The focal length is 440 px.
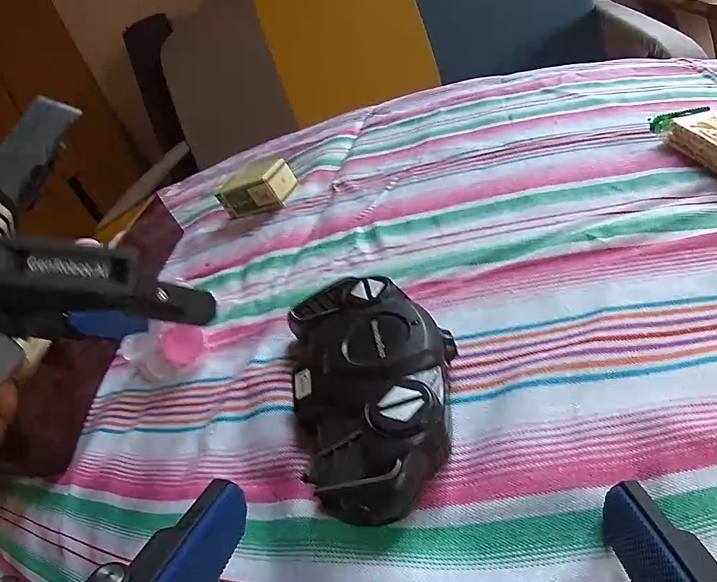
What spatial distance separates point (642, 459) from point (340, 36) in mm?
1012

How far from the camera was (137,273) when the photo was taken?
149 millimetres

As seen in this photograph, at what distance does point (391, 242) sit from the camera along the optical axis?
23.8 cm

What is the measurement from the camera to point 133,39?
108.4 centimetres

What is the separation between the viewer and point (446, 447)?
0.124 meters

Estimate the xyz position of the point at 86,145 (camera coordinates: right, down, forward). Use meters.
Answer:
(-1.019, -0.569, 1.318)

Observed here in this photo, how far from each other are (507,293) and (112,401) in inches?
9.78

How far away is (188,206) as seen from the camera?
47.7 cm

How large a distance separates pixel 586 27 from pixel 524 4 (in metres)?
0.137

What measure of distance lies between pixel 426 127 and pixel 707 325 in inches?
11.26

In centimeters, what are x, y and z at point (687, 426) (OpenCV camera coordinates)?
(9.7, 3.8, 9.6)

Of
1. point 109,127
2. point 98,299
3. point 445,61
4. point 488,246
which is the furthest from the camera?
point 109,127

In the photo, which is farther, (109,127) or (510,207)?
(109,127)

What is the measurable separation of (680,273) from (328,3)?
3.217 ft

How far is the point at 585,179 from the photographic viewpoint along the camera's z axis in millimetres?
213

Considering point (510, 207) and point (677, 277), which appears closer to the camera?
point (677, 277)

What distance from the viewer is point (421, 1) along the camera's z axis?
77.6 cm

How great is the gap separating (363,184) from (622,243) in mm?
189

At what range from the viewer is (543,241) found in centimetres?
18.7

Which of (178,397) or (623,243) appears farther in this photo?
(178,397)

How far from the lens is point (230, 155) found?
1.153 meters

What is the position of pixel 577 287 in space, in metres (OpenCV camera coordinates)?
(0.087, -0.003, 0.158)

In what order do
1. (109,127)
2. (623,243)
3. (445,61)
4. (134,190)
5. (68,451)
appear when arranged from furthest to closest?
1. (109,127)
2. (134,190)
3. (445,61)
4. (68,451)
5. (623,243)
